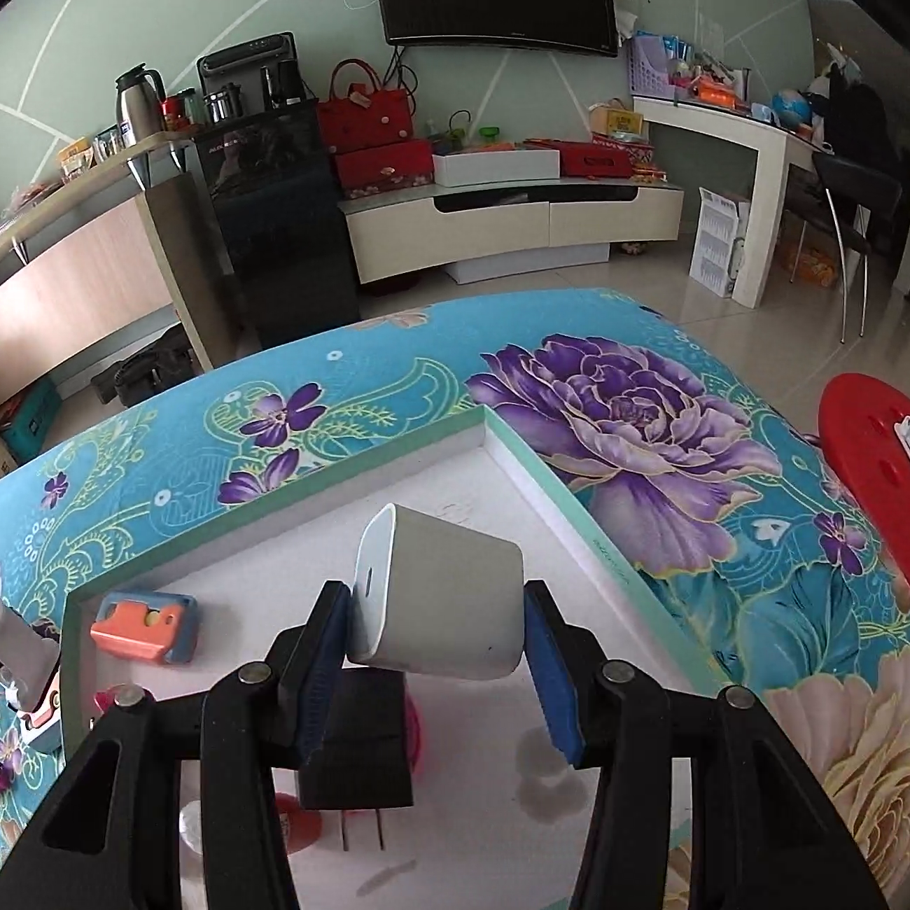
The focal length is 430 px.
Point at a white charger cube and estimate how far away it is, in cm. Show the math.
Pixel: (438, 589)
Opposite edges: (430, 674), (449, 522)
Span in pixels = √((449 − 430)² + (674 − 522)²) = 153 px
Actual span ≈ 3.9 cm
Distance from the camera = focal length × actual span / span in pixels = 430 × 3.9 / 153 = 11.0 cm
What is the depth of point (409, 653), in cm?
9.3
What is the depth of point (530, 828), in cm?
12.5
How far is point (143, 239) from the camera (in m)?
0.931
